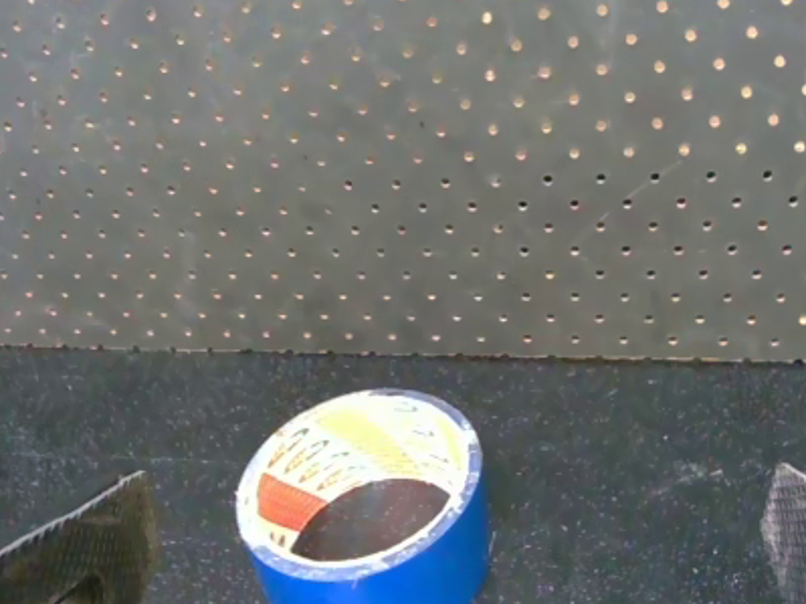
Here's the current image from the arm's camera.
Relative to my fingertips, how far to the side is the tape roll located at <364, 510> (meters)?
Best guess: 0.045 m left.
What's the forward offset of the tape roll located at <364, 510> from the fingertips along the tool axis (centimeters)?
I'd say 13.0 cm.
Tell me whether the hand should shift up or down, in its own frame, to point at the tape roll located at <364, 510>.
The gripper should go down.
